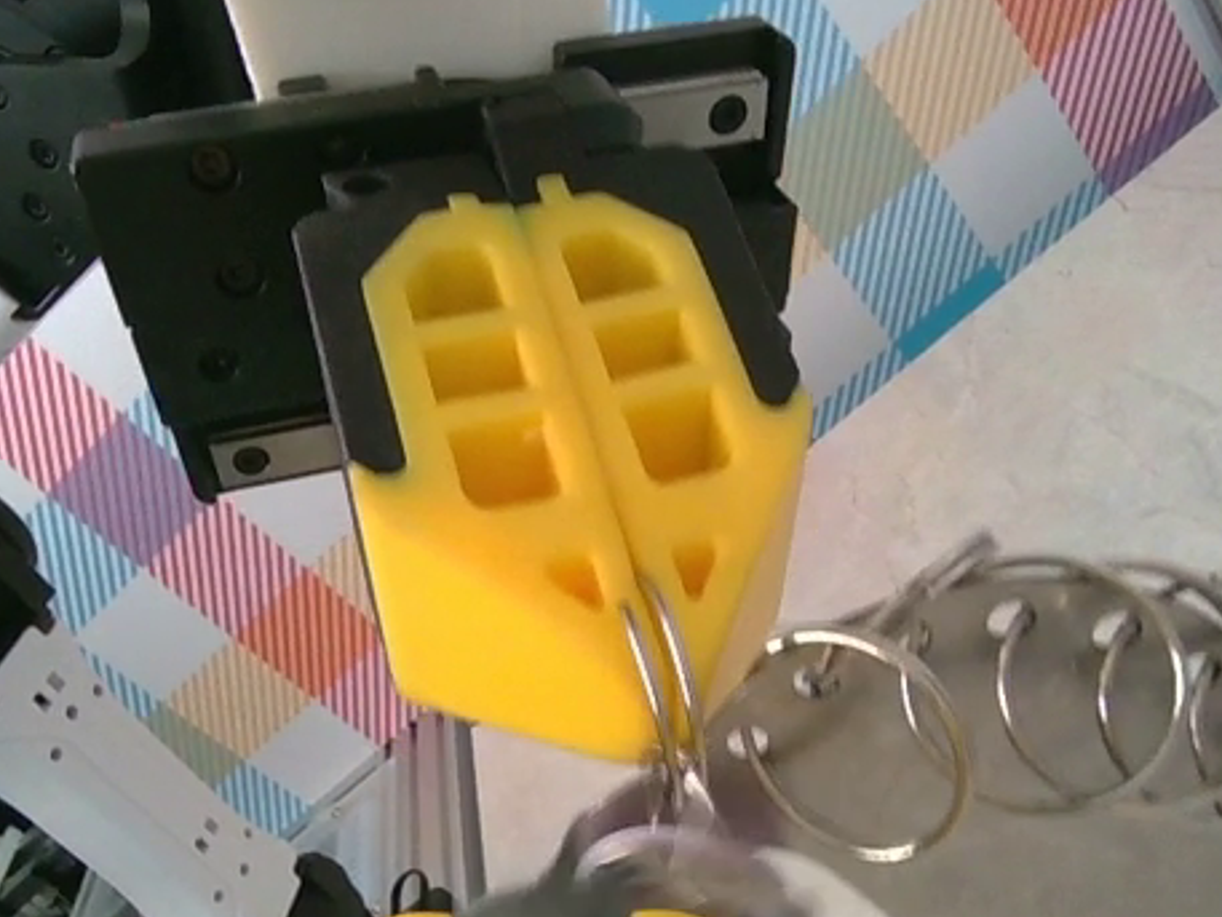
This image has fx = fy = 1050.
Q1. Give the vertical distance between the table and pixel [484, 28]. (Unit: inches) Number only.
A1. 14.5

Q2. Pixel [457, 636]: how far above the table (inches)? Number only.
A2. 13.0

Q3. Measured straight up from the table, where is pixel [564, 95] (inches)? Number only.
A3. 14.0

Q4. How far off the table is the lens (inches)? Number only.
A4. 14.8

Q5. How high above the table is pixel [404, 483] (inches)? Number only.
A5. 13.6

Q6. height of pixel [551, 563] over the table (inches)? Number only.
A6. 13.0

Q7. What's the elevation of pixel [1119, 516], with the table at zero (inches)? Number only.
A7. 0.0

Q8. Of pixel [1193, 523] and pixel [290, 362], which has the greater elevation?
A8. pixel [290, 362]

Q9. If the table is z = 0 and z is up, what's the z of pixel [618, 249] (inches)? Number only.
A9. 13.4

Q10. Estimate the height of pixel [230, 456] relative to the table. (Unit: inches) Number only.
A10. 13.7

